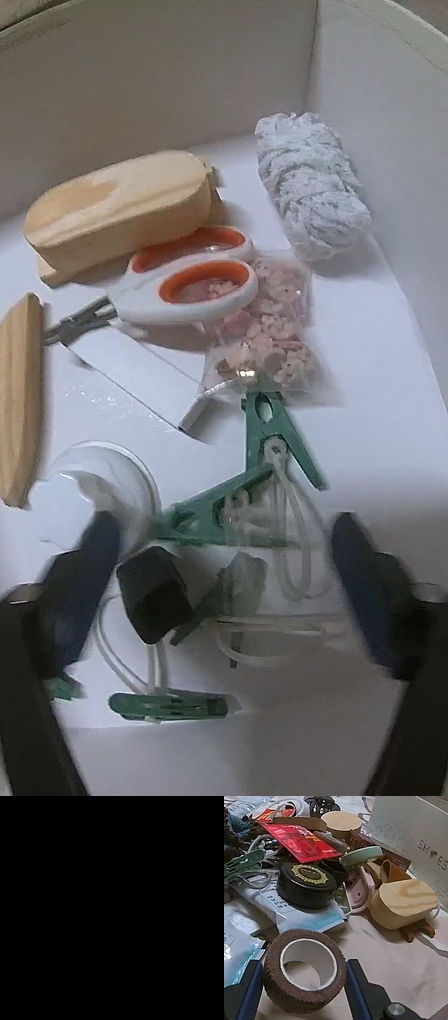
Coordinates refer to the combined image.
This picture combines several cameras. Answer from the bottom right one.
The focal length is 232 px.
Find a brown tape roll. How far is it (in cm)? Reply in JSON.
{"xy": [300, 997], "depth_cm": 9.8}
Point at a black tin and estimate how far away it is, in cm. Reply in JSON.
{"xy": [307, 883], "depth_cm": 17.5}
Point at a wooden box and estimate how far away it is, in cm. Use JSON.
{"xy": [405, 902], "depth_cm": 21.3}
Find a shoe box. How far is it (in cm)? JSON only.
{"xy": [446, 860], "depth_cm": 26.2}
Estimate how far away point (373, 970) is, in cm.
17.6
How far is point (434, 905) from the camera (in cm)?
22.5
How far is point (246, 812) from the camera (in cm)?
26.2
